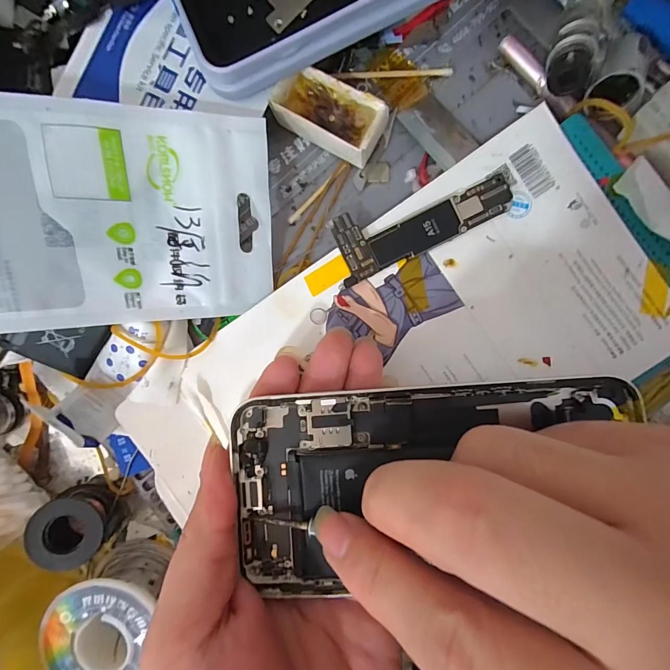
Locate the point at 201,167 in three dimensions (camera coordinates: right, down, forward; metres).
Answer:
(-0.054, -0.067, 0.140)

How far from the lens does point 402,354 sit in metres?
0.155

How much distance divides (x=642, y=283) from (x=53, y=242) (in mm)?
237

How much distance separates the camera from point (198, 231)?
0.145m

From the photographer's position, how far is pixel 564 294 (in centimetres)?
15.3

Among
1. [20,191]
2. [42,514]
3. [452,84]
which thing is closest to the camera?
[20,191]

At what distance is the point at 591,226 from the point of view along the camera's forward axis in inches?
5.97

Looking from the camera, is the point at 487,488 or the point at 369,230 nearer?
the point at 487,488

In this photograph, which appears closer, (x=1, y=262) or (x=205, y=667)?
(x=205, y=667)

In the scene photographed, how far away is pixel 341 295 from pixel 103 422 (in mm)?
123

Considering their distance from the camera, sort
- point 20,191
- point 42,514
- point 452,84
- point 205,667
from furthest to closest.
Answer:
1. point 452,84
2. point 42,514
3. point 20,191
4. point 205,667

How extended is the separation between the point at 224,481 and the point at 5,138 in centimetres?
14.1

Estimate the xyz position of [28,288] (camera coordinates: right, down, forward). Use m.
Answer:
(-0.114, -0.017, 0.127)

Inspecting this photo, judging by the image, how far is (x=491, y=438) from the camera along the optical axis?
8.5 cm

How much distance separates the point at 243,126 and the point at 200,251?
53 millimetres

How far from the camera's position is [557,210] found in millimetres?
153

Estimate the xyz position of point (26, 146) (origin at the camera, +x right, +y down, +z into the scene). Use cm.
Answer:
(-10.7, -6.5, 11.9)

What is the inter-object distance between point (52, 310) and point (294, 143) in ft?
0.419

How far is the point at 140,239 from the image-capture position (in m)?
0.140

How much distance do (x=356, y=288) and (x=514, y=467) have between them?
100 millimetres

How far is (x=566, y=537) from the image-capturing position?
6.0 centimetres

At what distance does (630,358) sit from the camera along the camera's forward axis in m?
0.149
